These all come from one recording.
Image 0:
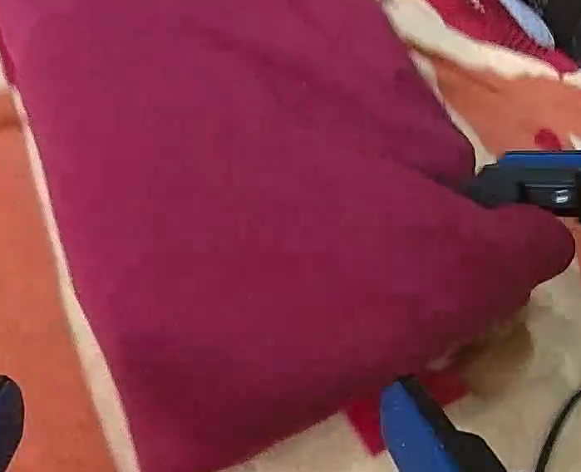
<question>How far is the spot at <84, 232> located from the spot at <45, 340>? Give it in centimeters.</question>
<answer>about 5.0 centimeters</answer>
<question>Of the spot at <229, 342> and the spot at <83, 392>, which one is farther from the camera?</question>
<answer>the spot at <83, 392></answer>
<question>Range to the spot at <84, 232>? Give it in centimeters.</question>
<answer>about 15.8 centimeters</answer>
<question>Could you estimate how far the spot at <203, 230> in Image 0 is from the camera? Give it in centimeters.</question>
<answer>about 15.6 centimeters</answer>
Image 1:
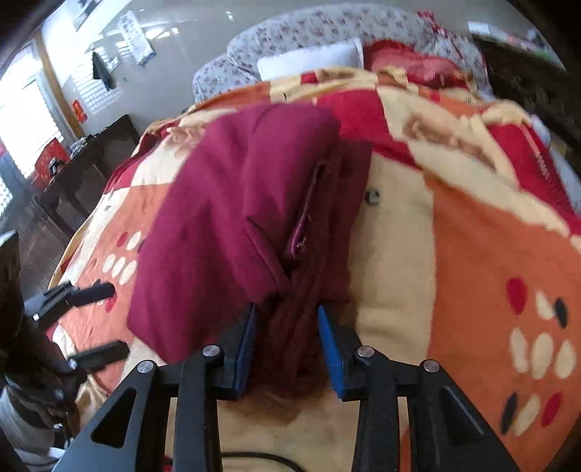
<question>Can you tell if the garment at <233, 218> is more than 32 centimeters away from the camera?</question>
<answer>no</answer>
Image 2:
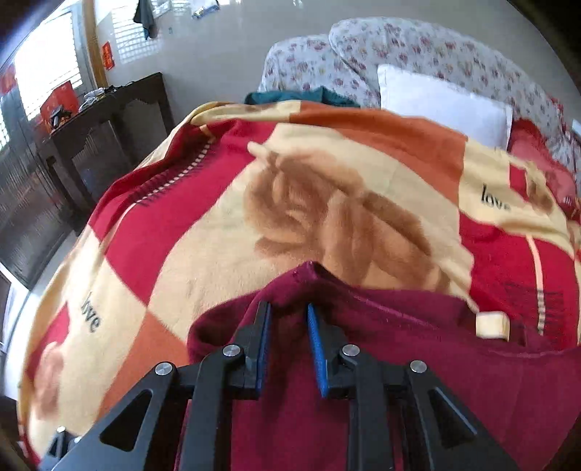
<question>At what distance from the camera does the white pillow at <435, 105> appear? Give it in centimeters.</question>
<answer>about 36.2 centimeters</answer>
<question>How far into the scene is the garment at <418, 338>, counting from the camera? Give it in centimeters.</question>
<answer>about 9.8 centimeters</answer>
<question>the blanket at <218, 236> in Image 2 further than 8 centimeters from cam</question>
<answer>yes</answer>
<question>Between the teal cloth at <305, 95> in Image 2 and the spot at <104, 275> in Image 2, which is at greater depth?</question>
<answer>the teal cloth at <305, 95> in Image 2</answer>
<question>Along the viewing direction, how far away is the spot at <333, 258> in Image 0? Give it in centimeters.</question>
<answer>about 15.9 centimeters</answer>
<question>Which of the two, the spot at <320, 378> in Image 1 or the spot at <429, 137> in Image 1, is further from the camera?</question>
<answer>the spot at <429, 137> in Image 1</answer>
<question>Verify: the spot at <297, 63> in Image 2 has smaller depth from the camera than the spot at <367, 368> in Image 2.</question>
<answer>no</answer>
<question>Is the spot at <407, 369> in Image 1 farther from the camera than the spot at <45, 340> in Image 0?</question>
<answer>no</answer>
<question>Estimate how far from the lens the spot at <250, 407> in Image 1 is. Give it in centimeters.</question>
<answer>about 12.5 centimeters</answer>
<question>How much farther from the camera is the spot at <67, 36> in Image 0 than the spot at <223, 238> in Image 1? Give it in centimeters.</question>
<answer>5.0 centimeters</answer>
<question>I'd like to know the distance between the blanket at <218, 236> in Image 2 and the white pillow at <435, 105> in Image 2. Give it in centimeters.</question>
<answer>about 56.9 centimeters</answer>
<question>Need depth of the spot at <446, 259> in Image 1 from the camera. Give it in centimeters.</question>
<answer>about 14.1 centimeters</answer>
